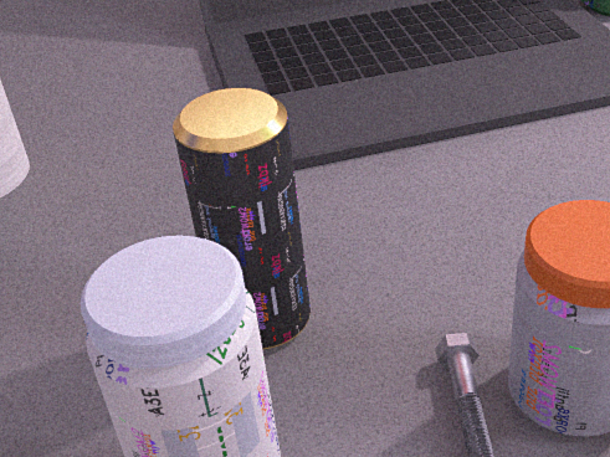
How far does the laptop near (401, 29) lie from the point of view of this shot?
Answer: Estimated at 28.3 inches.
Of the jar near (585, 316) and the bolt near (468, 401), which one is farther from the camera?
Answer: That would be the bolt.
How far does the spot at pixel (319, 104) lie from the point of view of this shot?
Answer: 24.9 inches, roughly.
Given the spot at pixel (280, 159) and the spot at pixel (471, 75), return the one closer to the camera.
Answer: Should be the spot at pixel (280, 159).
